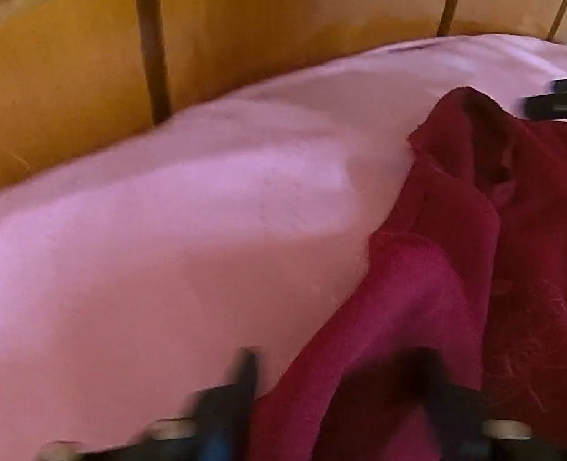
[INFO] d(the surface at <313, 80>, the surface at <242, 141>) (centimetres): 11
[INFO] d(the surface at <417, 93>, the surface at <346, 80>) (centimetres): 7
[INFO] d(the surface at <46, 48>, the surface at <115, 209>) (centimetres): 13
